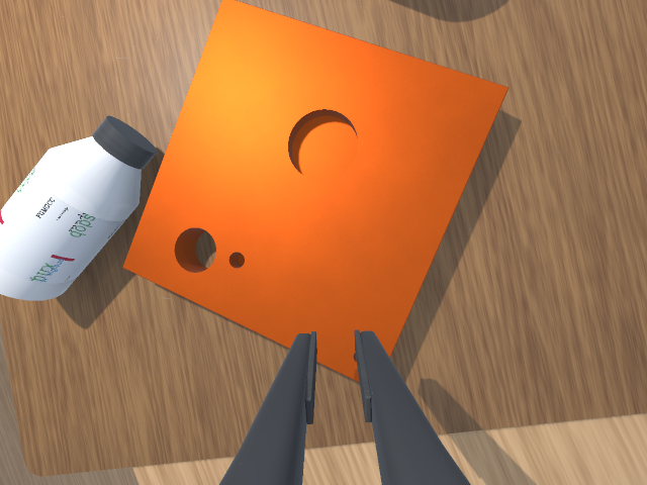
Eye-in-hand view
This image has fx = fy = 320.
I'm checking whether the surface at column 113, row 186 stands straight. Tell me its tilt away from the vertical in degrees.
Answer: 22°.
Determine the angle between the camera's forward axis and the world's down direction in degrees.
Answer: 9°.
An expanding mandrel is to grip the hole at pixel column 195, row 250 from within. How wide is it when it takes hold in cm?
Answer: 3 centimeters.
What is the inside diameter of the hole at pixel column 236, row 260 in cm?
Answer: 1 centimeter.
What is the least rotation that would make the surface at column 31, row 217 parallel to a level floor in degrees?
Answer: 14°.
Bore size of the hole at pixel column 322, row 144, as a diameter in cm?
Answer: 4 centimeters.
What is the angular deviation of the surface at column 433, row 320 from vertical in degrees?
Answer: 90°.
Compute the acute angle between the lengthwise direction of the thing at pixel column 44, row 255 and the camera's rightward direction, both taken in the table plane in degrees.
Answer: 46°.
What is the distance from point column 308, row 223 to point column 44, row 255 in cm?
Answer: 15 centimeters.
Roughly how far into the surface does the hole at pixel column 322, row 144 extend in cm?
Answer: 1 centimeter.
